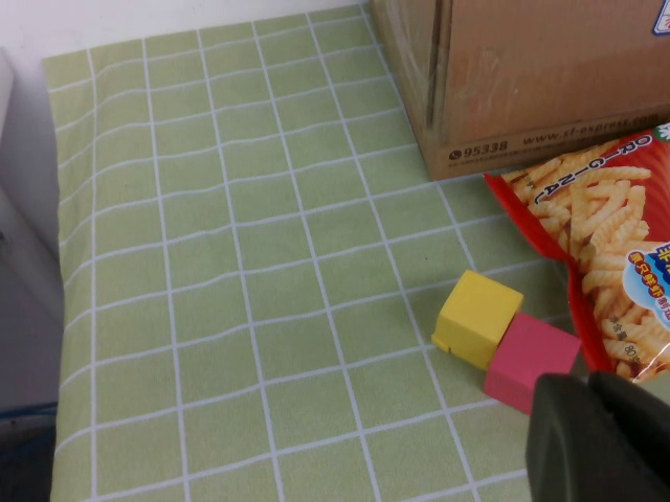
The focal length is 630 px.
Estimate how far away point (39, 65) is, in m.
0.568
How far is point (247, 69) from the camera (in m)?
0.533
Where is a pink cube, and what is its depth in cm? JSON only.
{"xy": [534, 349], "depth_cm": 32.6}
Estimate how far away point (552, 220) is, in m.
0.368
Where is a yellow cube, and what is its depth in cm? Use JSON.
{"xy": [479, 307], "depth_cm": 34.4}
